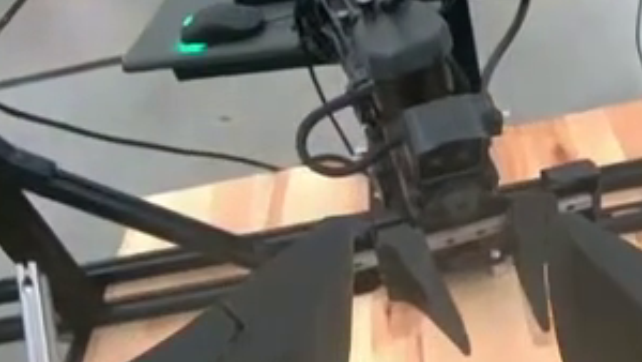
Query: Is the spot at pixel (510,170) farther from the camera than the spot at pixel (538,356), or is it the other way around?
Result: The spot at pixel (510,170).
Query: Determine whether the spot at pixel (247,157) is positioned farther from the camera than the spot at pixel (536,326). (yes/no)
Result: Yes.
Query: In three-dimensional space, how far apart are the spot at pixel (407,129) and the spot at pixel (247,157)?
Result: Roughly 188.1 centimetres.
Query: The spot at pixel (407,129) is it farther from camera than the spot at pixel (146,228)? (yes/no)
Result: No.
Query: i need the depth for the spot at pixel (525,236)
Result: Roughly 41.4 centimetres.
